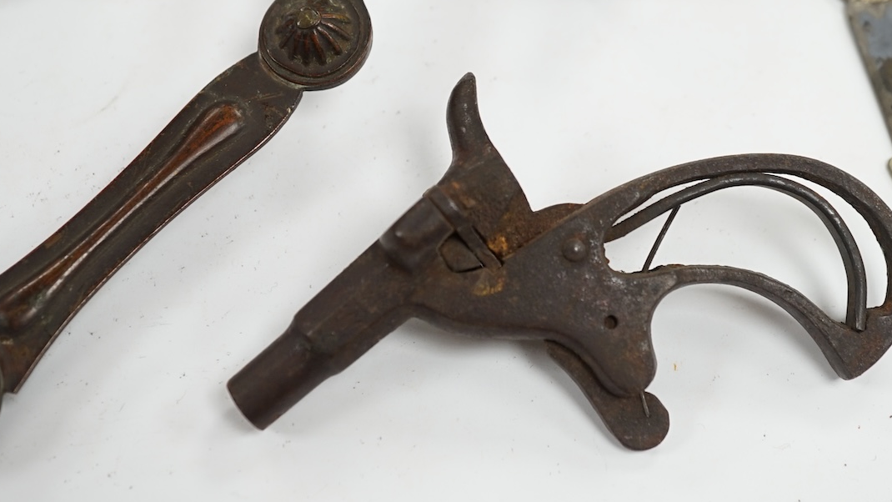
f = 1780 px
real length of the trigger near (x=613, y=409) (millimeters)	24
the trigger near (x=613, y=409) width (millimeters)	7
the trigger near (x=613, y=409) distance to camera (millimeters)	283
